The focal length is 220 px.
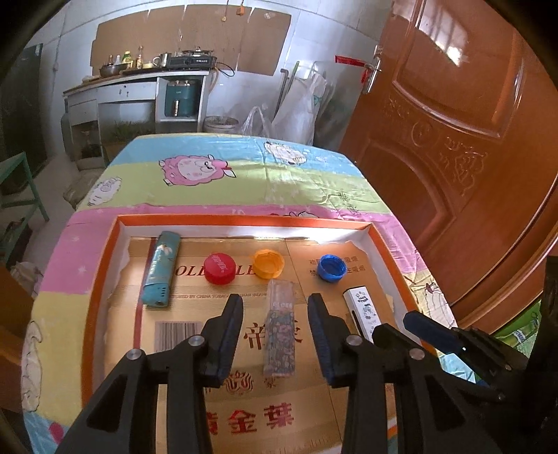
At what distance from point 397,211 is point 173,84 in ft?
5.15

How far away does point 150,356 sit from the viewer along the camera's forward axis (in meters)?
0.07

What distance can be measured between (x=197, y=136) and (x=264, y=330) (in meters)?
0.43

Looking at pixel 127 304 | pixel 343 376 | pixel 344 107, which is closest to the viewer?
pixel 343 376

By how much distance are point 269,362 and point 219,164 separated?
31.4cm

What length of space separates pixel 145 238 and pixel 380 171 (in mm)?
774

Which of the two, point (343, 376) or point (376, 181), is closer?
point (343, 376)

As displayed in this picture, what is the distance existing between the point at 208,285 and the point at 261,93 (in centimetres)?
189.5

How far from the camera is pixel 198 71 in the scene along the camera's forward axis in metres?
0.95

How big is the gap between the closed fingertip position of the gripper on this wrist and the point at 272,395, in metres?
0.08

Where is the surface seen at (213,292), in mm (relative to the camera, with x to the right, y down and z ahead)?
(-56, 42, 180)

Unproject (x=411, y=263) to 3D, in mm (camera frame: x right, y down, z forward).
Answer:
(208, 30, 284)

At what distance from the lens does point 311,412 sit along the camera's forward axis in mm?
128

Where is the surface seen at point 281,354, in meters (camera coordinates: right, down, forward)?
(0.003, 0.077, 0.136)

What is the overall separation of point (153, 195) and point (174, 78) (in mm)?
1406

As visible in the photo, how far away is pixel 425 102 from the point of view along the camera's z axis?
43.9 cm

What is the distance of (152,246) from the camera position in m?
0.19

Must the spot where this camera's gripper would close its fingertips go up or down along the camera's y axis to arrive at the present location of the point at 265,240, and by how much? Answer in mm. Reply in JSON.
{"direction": "up", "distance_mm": 39}

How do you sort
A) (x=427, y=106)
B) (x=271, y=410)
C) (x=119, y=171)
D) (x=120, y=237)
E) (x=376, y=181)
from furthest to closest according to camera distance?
(x=376, y=181), (x=427, y=106), (x=119, y=171), (x=120, y=237), (x=271, y=410)

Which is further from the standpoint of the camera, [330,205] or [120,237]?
[330,205]

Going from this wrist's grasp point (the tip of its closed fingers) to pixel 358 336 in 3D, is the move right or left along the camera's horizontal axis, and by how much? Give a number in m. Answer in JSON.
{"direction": "right", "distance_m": 0.034}

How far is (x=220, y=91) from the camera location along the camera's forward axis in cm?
141.6

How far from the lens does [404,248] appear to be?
1.006 ft

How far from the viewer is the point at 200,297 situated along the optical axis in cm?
17.2

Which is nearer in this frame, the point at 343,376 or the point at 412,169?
the point at 343,376

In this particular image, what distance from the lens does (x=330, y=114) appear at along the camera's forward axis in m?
1.29

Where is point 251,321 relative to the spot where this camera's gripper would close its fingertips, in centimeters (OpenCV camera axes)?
(-2.1, 2.8, 3.7)
